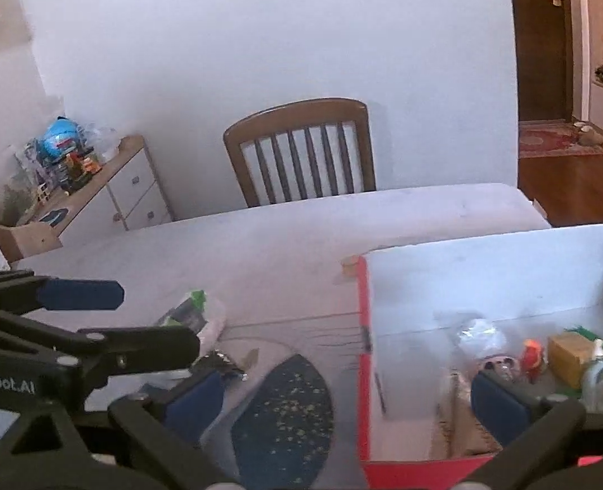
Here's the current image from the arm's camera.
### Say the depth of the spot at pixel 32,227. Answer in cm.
around 88.6 centimetres

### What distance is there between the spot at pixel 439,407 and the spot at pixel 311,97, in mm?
around 1187 millimetres

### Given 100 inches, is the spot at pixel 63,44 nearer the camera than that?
yes

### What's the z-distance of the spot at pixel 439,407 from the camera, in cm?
around 29.6 centimetres

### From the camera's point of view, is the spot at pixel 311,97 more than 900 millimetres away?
yes

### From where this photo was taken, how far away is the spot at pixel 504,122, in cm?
around 127.9 centimetres

